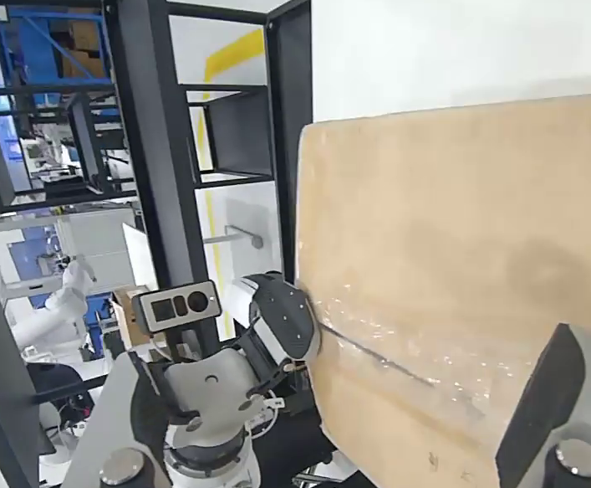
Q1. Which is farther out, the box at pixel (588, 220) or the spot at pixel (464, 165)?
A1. The spot at pixel (464, 165).

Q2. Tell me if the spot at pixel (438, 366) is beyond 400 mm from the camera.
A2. No.

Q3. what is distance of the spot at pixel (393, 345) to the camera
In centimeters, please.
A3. 21.2 cm.

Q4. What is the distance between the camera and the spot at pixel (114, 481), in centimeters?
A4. 7.3 cm.

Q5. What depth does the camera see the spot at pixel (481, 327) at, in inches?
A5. 6.2 in.

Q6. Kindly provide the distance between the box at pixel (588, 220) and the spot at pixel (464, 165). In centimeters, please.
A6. 5.4 cm.

